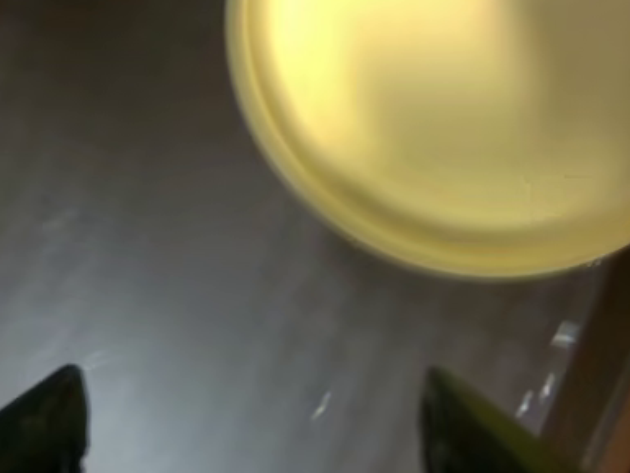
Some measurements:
**How much reach is still needed along the approach axis to get level with the yellow plate at [501, 76]? Tell me briefly.**
140 millimeters forward.

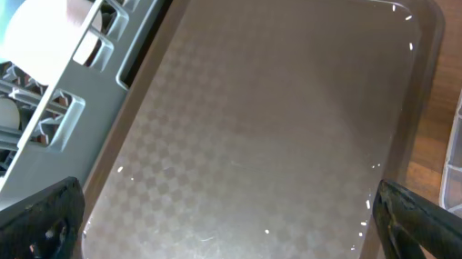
**How much reach is still needed along the approach axis to get level with the brown tray at [288, 64]? Tell me briefly.**
236 millimeters forward.

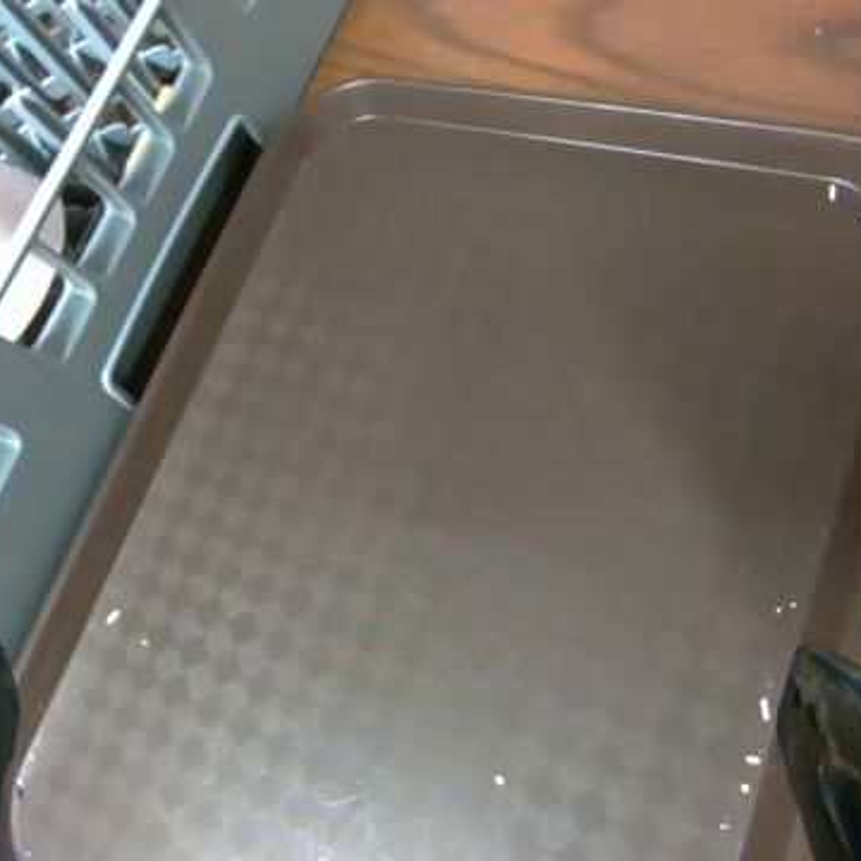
**How much reach is still needed along the approach axis to get level with the brown tray at [486, 522]? Tell me briefly.**
193 millimeters forward.

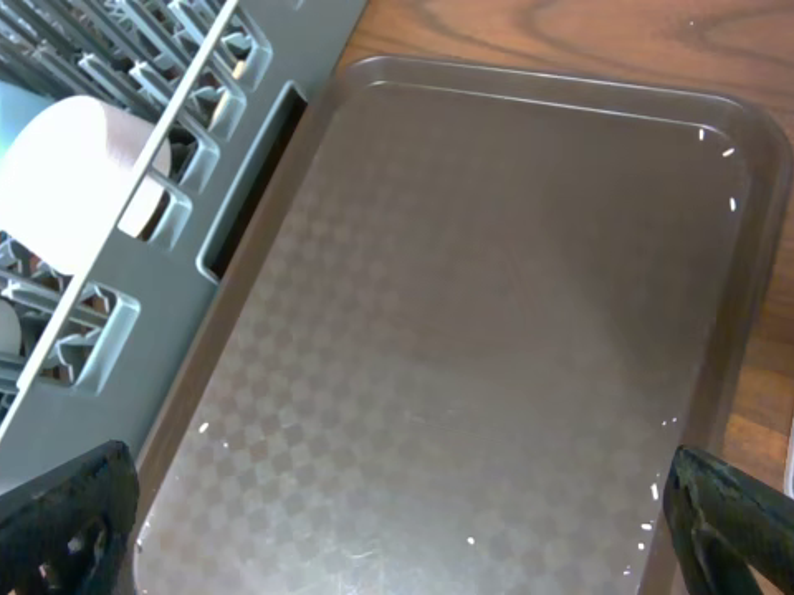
**How much reach is still needed along the approach axis to get level with the brown tray at [477, 324]? Tell me briefly.**
205 millimeters forward.

